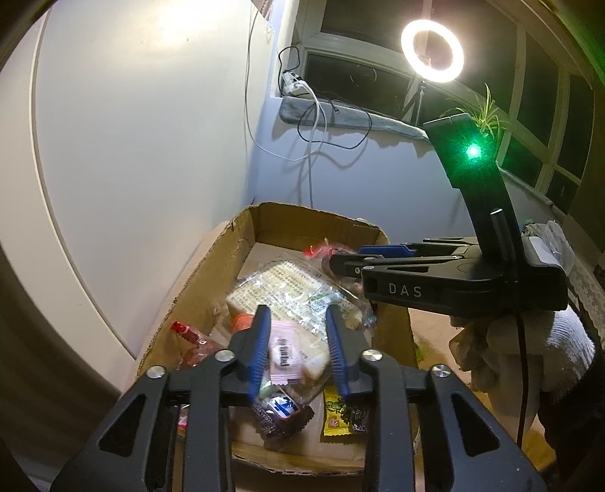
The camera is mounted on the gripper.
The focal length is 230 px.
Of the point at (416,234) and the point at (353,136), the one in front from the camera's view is the point at (353,136).
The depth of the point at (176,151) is 0.207 m.
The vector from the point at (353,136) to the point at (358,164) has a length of 0.088 m.
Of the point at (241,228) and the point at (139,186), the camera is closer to the point at (139,186).
